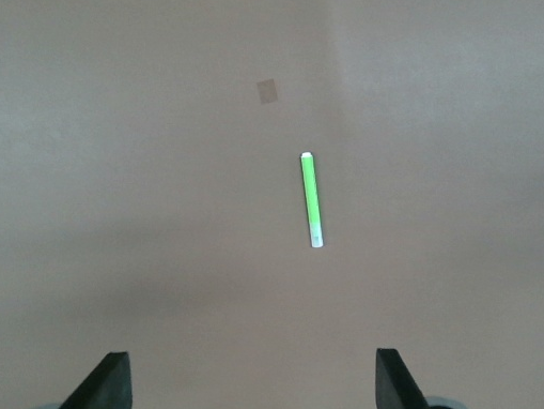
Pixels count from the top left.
Q: Not the pixel distance, the real one: how far is pixel (220, 314) from pixel (113, 363) (centimetres)?
A: 47.8 cm
Q: What's the spatial distance between pixel (457, 65) and pixel (485, 107) (centimetres)?
A: 6.9 cm
Q: Farther one, pixel (324, 172) or pixel (113, 363)?
A: pixel (324, 172)
Q: What's the depth to pixel (150, 372) (centimetres)?
A: 62.1 cm
